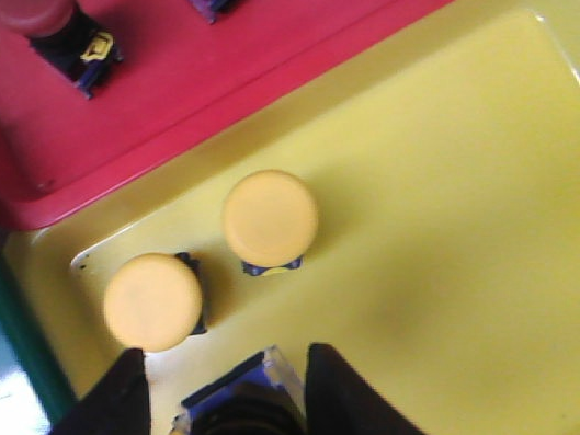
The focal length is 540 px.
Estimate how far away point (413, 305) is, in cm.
27.7
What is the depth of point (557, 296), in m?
0.273
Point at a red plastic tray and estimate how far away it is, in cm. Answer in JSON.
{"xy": [40, 150], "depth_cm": 29.2}
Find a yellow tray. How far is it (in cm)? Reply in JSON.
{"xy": [434, 147], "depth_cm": 28.4}
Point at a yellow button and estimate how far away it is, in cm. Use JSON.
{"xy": [269, 218], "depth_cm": 20.9}
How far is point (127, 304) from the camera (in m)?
0.209
